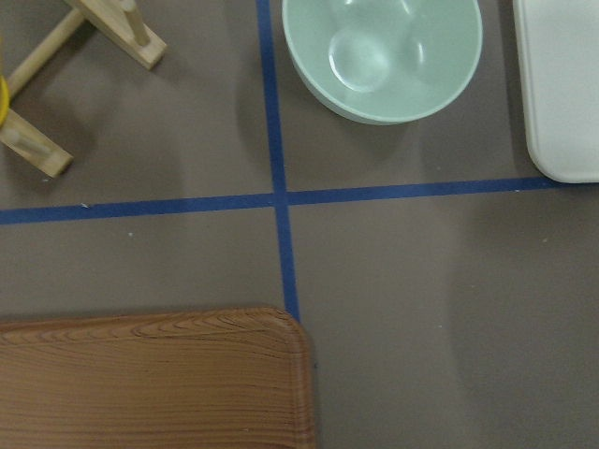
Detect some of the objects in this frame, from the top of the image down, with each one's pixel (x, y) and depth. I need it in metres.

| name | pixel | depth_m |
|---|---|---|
| wooden rack | [122, 21] | 0.287 |
| white tray | [558, 40] | 0.355 |
| light green bowl | [372, 62] | 0.321 |
| yellow ring | [4, 92] | 0.261 |
| brown wooden tray | [240, 378] | 0.296 |

